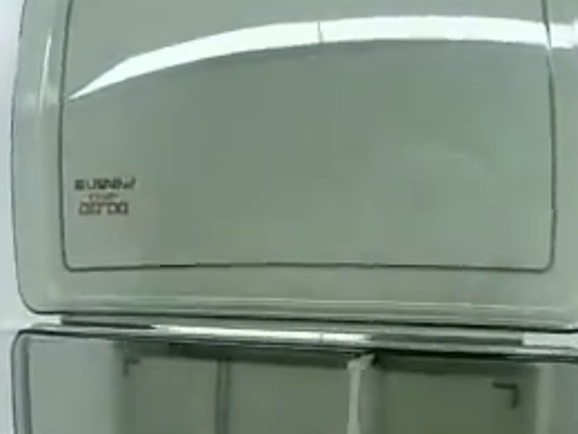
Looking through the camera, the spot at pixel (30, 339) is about 13 centimetres away.
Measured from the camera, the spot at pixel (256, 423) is 14 centimetres away.
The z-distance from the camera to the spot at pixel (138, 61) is 13 centimetres.
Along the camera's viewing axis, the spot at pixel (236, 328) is 12 centimetres out.
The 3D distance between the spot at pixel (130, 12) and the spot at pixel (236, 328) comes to 10 centimetres.
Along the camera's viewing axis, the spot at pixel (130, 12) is 13 centimetres out.
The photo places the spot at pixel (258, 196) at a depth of 12 centimetres.
